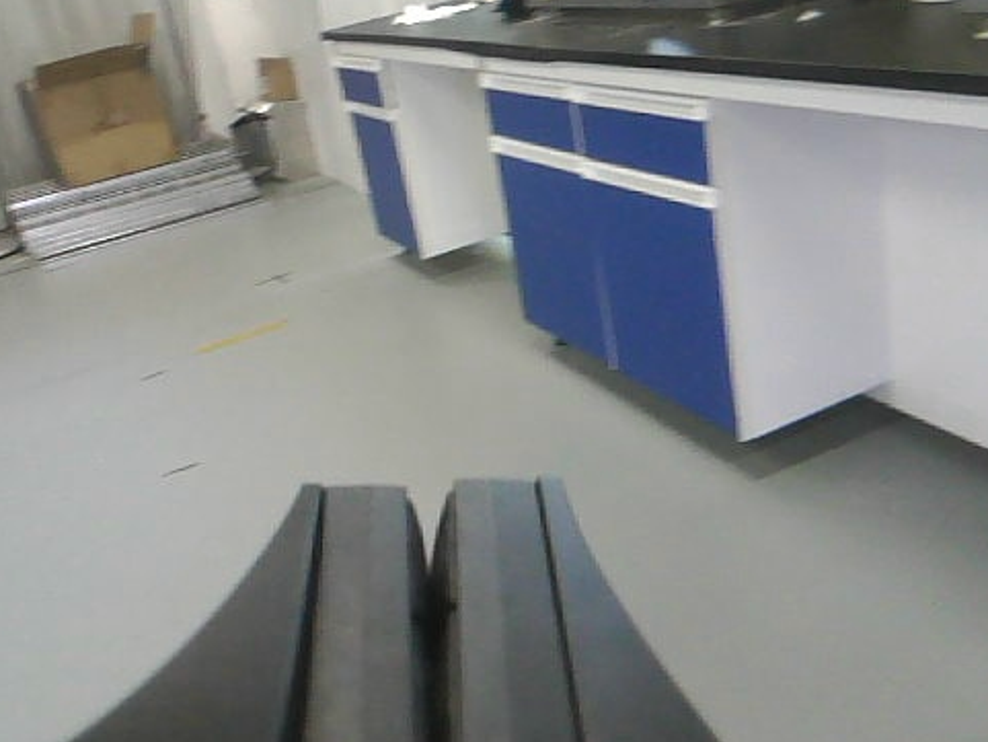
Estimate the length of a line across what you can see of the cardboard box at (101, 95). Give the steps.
Real span: about 53.3 cm
Edge pixels: (90, 53), (122, 174)
Apparent span = sqrt((122 - 90)^2 + (174 - 53)^2) = 125 px
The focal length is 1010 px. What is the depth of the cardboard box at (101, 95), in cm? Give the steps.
Distance from the camera = focal length * real span / apparent span = 1010 * 53.3 / 125 = 430.7 cm
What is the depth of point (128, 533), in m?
2.01
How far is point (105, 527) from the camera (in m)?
2.04
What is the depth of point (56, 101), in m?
4.24
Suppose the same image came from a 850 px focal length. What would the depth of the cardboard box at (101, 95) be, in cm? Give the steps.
Distance from the camera = focal length * real span / apparent span = 850 * 53.3 / 125 = 362.4 cm
